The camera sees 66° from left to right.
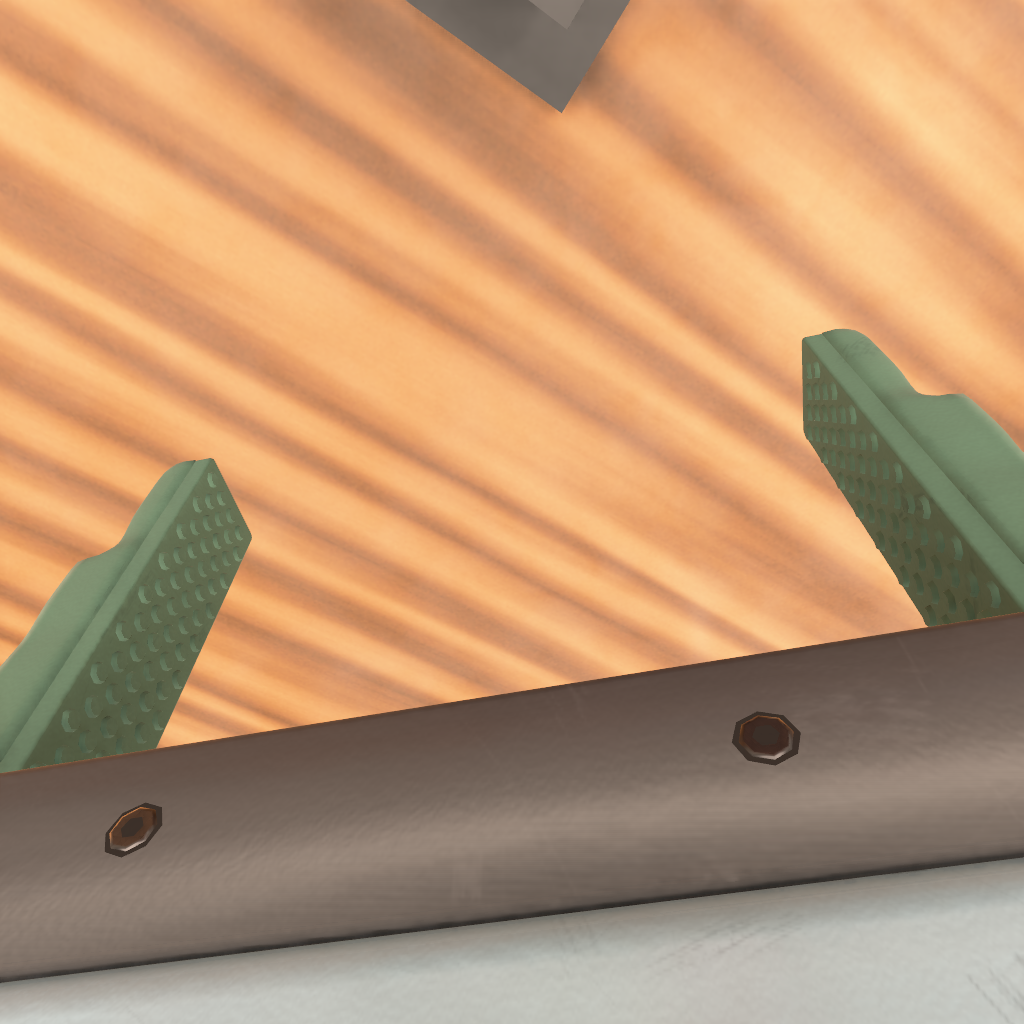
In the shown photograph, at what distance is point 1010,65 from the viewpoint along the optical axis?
9.67 inches

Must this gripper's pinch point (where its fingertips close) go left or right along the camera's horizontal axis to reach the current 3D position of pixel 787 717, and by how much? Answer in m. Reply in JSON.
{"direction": "right", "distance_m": 0.022}

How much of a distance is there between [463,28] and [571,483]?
0.168 meters

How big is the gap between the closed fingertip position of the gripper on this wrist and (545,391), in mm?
159

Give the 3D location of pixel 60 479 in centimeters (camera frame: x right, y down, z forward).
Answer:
(-18.7, -1.3, 32.9)

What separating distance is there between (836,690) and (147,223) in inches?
11.10

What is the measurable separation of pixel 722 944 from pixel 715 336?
0.893ft

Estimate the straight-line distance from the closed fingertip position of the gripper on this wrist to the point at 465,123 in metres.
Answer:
0.152

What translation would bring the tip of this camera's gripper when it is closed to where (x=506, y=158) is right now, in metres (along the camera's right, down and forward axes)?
(-0.001, -0.103, 0.108)

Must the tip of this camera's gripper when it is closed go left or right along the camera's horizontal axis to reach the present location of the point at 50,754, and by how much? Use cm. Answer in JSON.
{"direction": "left", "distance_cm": 5.6}

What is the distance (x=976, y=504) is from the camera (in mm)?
93

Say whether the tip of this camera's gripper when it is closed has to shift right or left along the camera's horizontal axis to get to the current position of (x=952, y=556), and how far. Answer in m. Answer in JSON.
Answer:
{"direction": "right", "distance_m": 0.052}

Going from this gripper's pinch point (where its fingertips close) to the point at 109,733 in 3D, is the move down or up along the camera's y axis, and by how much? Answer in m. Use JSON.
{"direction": "down", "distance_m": 0.043}

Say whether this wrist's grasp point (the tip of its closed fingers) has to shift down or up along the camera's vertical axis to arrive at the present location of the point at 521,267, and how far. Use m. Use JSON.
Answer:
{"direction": "up", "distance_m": 0.073}

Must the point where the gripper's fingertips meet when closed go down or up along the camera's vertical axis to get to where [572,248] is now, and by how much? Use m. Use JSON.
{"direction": "up", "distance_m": 0.079}

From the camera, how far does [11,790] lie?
7.1 centimetres

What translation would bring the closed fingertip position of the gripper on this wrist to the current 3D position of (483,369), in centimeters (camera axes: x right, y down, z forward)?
(-1.0, -4.1, 15.0)

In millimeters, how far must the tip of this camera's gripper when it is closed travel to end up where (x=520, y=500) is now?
184

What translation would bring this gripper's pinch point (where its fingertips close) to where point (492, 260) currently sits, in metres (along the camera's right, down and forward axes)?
(-0.006, -0.075, 0.127)

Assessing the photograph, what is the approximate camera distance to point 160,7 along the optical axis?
0.775 ft
